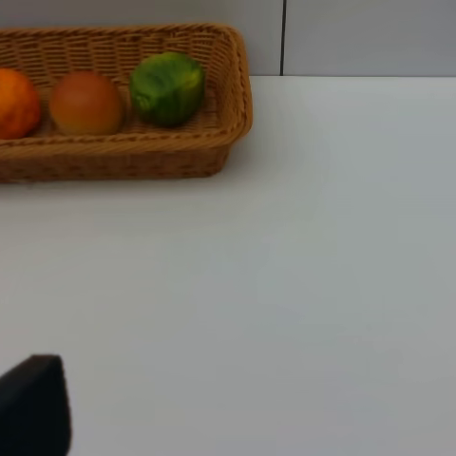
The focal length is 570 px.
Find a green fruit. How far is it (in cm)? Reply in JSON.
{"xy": [167, 81], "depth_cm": 51.5}
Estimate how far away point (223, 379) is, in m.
0.399
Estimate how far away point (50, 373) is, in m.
0.112
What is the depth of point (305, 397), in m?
0.392
